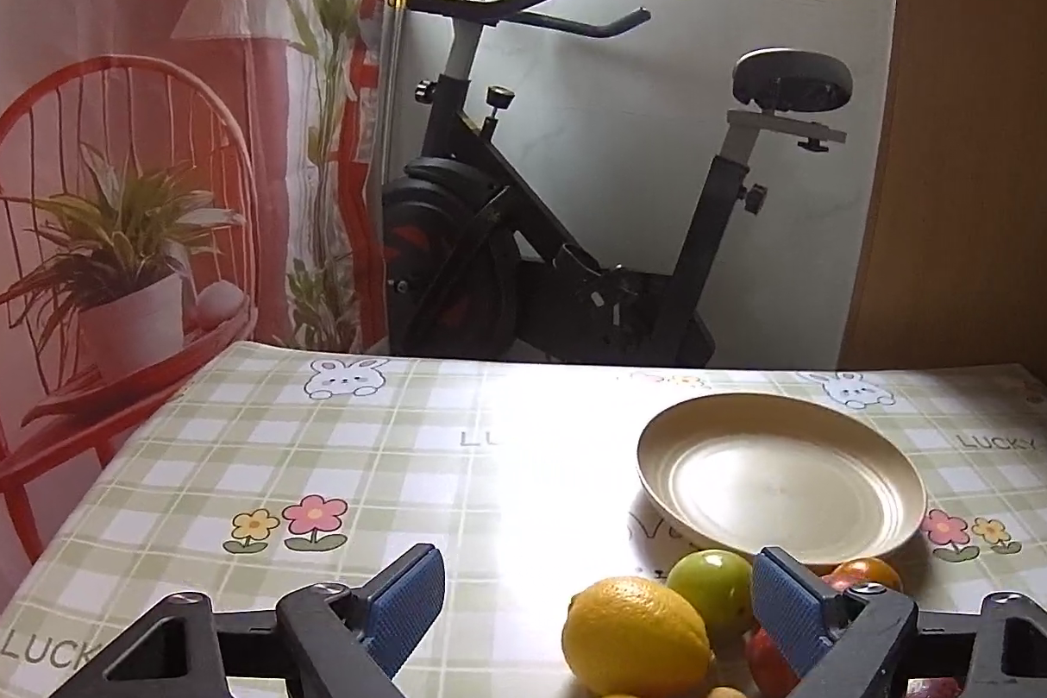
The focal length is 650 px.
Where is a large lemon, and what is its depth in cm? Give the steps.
Position in the image: (634, 637)
Endpoints: (563, 630), (708, 643)
Size in the image = √((708 - 563)² + (643 - 630)²) = 146 px
Actual size ≈ 6.1 cm
Depth = focal length · actual size / size in the image = 650 · 6.1 / 146 = 27.2 cm
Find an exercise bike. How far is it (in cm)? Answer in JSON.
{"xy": [467, 294], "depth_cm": 131.2}
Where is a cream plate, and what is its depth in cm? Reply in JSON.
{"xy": [749, 474], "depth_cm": 43.2}
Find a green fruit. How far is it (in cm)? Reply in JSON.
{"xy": [711, 578], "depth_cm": 29.0}
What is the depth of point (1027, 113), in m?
0.550
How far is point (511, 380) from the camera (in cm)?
54.6
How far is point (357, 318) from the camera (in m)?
1.172
